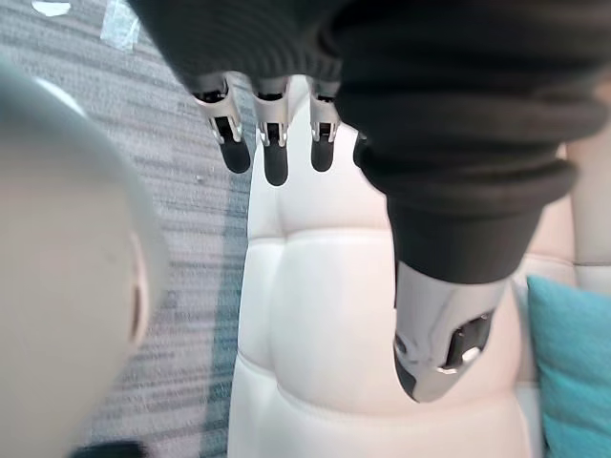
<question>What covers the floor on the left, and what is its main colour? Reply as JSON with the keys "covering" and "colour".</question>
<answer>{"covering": "carpet", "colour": "grey"}</answer>
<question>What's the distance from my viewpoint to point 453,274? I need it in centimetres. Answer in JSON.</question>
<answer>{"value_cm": 6.2}</answer>
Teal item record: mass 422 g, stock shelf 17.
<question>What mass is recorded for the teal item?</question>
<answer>The recorded mass of the teal item is 422 g.</answer>
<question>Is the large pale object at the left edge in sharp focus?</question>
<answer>No, it is blurred.</answer>
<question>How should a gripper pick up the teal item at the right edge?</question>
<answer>Pinch its edge gently and lift.</answer>
